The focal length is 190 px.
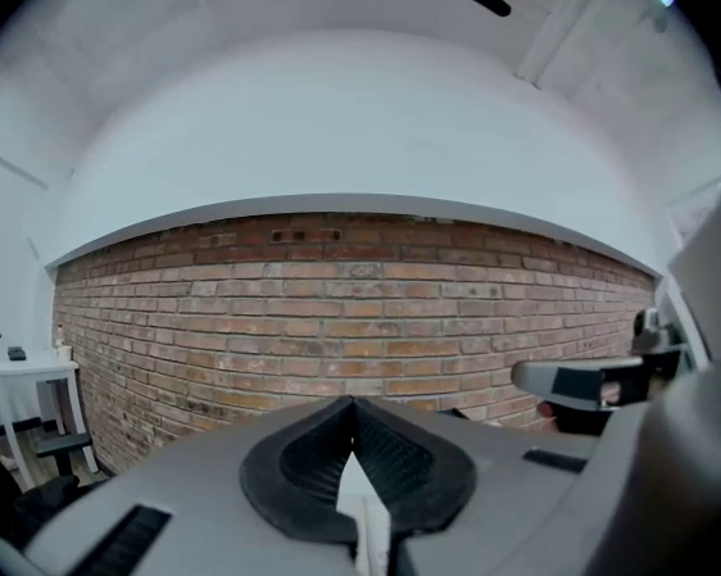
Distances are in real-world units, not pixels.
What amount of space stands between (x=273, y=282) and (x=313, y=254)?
15.2 centimetres

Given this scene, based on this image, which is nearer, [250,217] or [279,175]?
[279,175]

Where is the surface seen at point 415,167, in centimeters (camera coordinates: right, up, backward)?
(15.6, 34.5, -50.2)

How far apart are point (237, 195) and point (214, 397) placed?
635mm

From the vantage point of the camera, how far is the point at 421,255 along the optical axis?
605mm

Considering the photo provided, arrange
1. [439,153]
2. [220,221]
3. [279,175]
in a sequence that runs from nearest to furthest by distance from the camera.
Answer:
[279,175] → [439,153] → [220,221]

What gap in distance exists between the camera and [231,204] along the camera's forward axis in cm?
47.7

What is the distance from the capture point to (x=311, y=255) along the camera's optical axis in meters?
0.59

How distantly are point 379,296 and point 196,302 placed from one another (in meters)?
0.62

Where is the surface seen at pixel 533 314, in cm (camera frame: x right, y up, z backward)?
(65.0, -9.1, -59.3)

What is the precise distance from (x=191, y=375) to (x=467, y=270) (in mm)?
1006

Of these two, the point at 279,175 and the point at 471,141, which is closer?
the point at 279,175

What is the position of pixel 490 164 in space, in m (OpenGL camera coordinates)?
(0.435, 0.417, -0.530)

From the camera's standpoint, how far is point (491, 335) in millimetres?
569

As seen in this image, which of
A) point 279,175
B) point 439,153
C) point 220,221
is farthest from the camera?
point 220,221

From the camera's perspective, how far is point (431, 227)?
62.6 cm

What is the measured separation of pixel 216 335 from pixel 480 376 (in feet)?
2.86

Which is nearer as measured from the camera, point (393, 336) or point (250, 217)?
point (393, 336)

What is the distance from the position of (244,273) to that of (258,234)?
0.467ft

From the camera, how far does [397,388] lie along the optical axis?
1.719 ft

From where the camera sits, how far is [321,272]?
0.58 metres

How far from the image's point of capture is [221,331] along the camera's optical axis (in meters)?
0.53

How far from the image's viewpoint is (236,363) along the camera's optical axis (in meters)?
0.51
